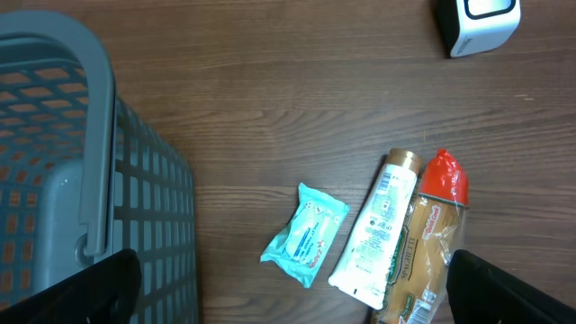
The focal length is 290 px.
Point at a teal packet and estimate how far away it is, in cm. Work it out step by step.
Pixel: (297, 248)
Endpoints: (285, 271), (326, 194)
Span in the image = √((326 - 285)² + (271 - 194)²) = 87 px
Real span ≈ 12.3 cm
Depth = focal length × real span / span in the image = 290 × 12.3 / 87 = 41.0 cm
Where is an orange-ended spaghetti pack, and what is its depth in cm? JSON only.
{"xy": [433, 229], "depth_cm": 37.4}
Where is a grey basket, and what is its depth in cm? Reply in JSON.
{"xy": [96, 201], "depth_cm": 17.1}
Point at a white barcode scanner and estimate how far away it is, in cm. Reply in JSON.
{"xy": [479, 22], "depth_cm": 41.9}
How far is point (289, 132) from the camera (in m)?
0.468
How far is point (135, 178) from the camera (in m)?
0.245
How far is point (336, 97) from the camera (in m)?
0.475
